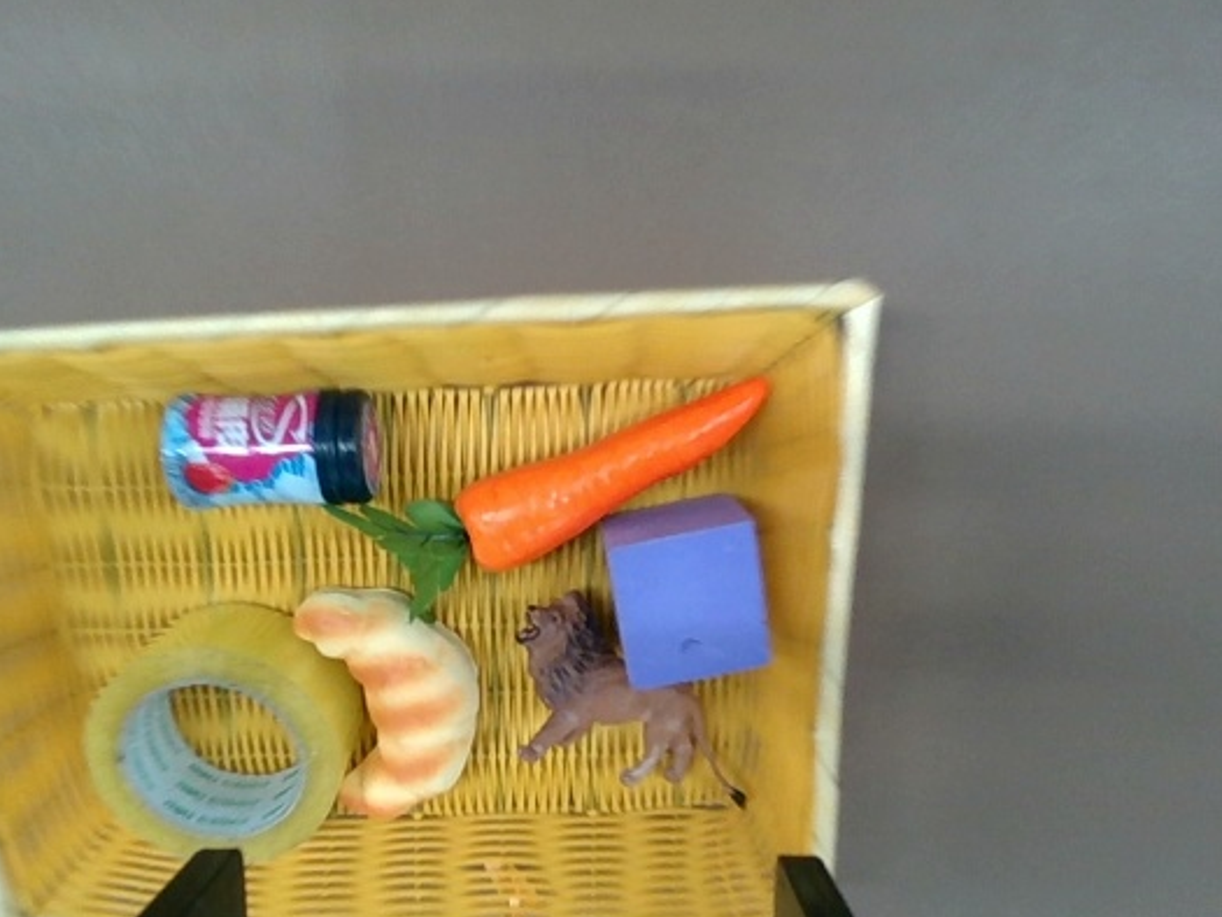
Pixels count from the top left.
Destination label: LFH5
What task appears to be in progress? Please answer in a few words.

Picking or placing assorted items

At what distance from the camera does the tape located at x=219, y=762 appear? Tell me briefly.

About 450 mm from the camera.

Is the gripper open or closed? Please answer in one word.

Open

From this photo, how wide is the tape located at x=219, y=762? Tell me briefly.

It measures about 115 mm.

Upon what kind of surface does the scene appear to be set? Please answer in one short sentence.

The scene is set on a plain grey-brown surface.

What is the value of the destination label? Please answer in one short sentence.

The destination label is LFH5.

